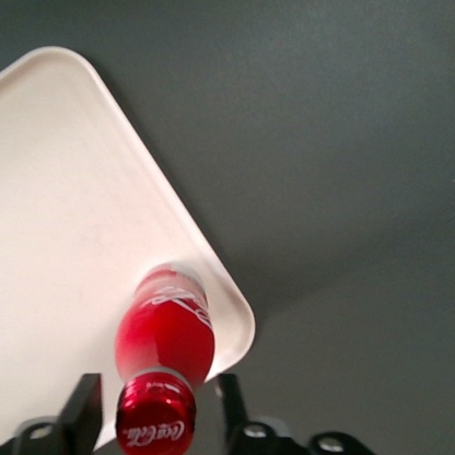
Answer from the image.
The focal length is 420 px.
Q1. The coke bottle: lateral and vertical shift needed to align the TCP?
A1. 0.3 cm to the right and 1.0 cm up.

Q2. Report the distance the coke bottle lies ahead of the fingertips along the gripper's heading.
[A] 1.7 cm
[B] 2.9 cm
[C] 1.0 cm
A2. B

